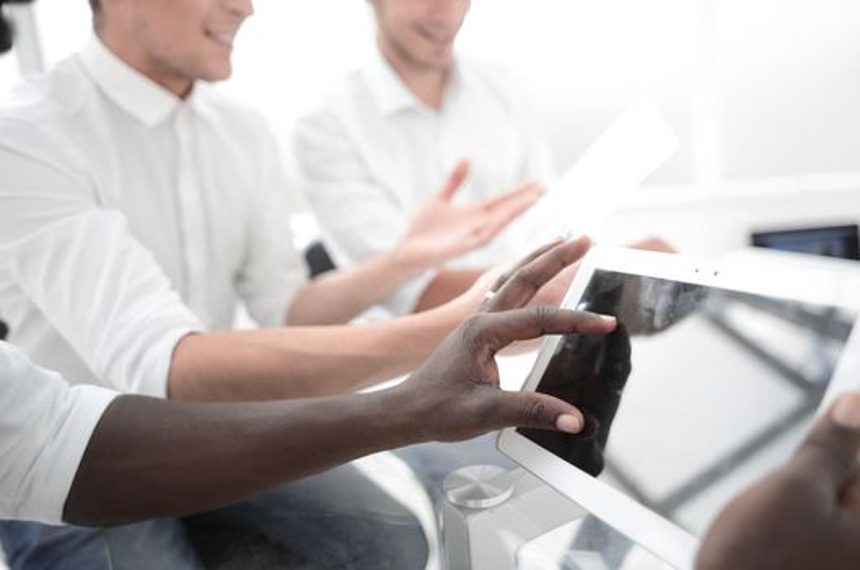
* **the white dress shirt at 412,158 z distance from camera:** 1.87 meters.
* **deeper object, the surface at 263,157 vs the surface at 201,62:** The surface at 263,157.
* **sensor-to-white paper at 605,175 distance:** 1.10 meters.
